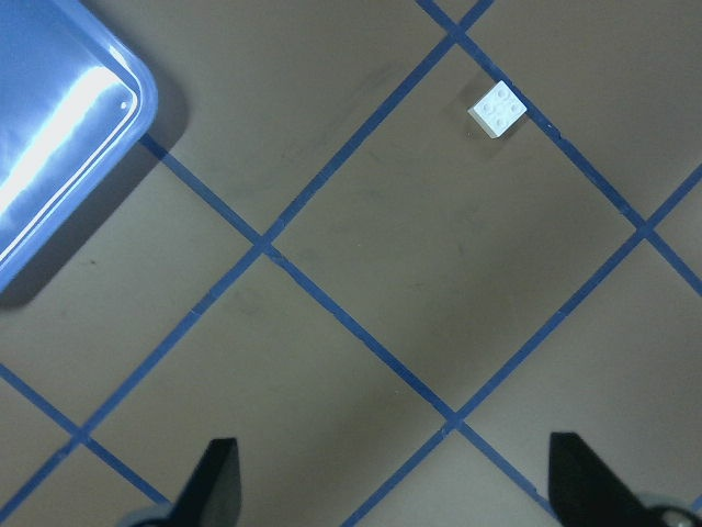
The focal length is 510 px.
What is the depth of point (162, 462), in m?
0.463
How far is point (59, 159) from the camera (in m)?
0.421
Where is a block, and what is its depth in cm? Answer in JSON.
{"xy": [498, 110], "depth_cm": 41.0}
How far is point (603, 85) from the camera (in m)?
0.430
